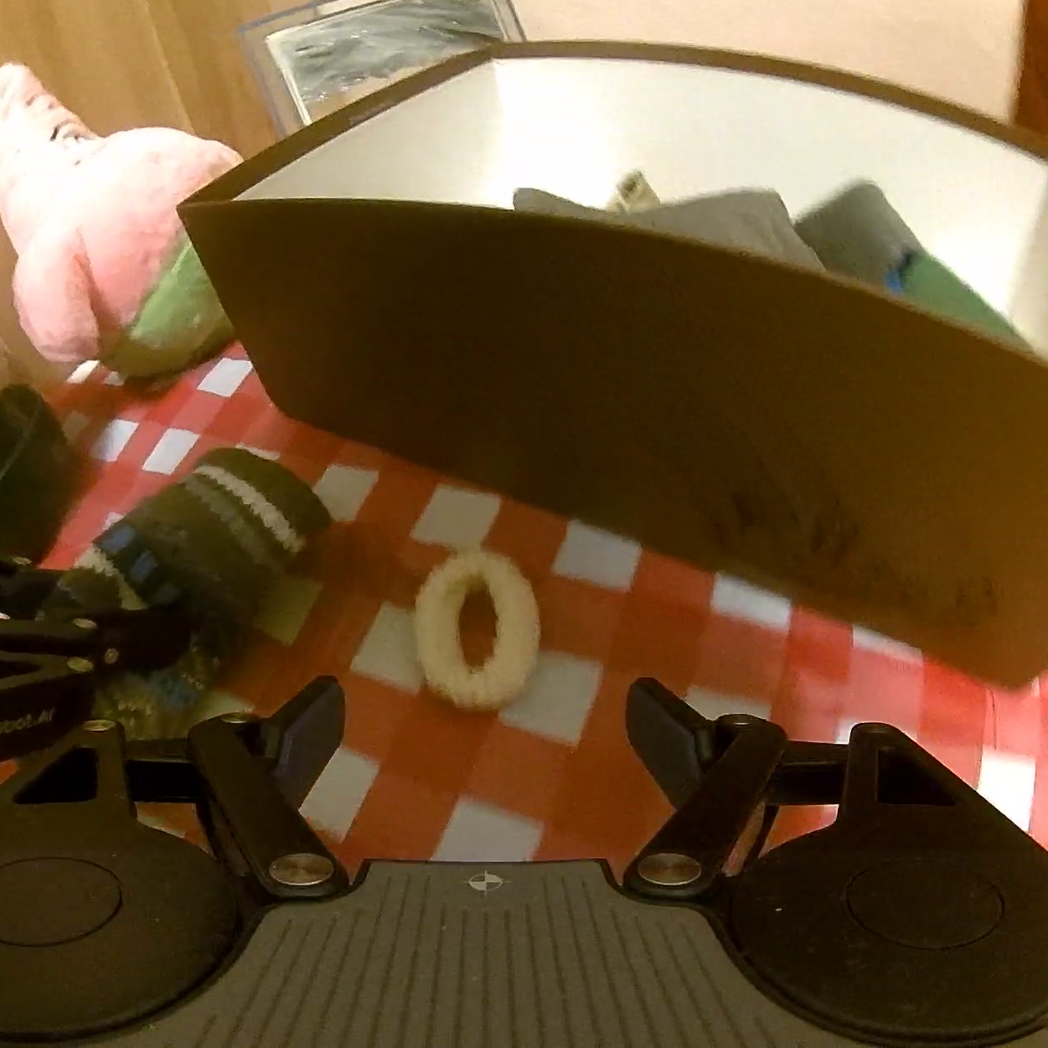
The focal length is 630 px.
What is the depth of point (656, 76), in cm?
26.9
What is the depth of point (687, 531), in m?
0.193
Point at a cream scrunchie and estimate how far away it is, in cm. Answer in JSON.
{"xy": [487, 686], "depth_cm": 17.8}
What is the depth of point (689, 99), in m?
0.271
